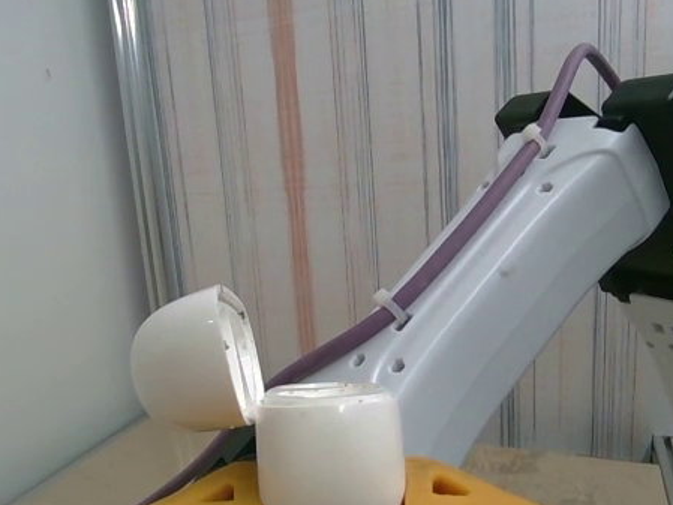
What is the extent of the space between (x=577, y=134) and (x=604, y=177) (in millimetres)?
25

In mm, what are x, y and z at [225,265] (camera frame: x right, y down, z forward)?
(-177, 22, 931)

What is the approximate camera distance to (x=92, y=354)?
91.4cm

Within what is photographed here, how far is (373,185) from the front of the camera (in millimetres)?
822

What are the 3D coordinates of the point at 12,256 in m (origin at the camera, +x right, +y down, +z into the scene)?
(-0.439, 0.006, 0.781)

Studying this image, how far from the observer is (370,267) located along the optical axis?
0.842 m

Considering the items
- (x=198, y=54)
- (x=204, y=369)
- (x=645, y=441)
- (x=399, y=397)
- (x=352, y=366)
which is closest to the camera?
(x=204, y=369)

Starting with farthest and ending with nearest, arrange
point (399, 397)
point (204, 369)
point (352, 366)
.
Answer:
point (352, 366) > point (399, 397) > point (204, 369)

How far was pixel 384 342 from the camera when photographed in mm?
221

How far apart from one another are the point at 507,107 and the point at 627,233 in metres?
0.089

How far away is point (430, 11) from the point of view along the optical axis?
0.756 m

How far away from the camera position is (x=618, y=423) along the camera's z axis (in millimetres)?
750

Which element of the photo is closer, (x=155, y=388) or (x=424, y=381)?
(x=155, y=388)

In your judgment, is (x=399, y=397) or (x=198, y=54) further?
(x=198, y=54)

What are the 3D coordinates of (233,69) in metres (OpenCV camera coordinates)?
(-0.152, -0.268, 0.868)

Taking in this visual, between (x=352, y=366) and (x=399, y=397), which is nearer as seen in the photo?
(x=399, y=397)

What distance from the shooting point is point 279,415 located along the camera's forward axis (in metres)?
0.073

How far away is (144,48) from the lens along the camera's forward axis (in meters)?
0.915

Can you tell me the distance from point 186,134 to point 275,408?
0.894 m

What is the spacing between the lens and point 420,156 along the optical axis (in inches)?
31.14

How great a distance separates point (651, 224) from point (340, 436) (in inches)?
8.89

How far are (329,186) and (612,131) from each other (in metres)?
0.616

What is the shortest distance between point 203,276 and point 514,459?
0.543 meters
